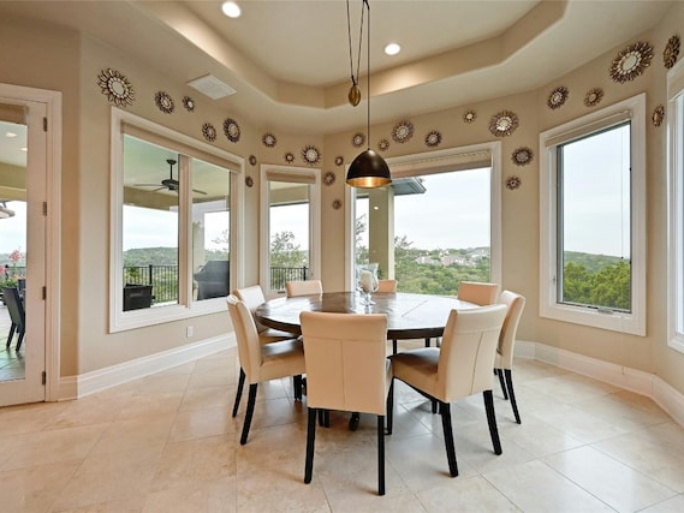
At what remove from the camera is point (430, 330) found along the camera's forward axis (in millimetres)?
1758

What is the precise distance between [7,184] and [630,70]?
5.00 meters

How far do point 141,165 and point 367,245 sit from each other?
2803 mm

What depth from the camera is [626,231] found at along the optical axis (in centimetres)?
287

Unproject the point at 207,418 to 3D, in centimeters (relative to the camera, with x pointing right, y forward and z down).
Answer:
(-93, 225, 112)

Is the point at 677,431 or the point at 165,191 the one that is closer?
the point at 677,431

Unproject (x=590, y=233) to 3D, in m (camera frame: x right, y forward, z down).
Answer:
(2.34, 3.19, -0.21)

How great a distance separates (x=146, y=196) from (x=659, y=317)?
4516mm

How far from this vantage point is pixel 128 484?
5.25 ft

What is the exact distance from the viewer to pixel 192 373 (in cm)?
312

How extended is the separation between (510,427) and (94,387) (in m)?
3.14

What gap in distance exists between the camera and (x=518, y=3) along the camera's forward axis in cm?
267

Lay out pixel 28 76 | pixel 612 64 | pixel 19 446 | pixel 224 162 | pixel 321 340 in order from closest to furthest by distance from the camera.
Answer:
pixel 321 340 → pixel 19 446 → pixel 28 76 → pixel 612 64 → pixel 224 162

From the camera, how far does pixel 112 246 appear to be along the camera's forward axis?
2784 millimetres

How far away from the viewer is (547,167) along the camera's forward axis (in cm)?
344

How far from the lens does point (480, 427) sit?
218 centimetres

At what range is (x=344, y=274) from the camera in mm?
4577

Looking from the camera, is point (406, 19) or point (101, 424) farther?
point (406, 19)

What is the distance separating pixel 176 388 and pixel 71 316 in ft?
3.26

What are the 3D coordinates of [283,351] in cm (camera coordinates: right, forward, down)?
(-39, 218, 63)

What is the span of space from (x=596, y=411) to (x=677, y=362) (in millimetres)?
621

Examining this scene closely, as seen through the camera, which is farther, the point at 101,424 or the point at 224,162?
the point at 224,162

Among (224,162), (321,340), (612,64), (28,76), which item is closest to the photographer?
(321,340)
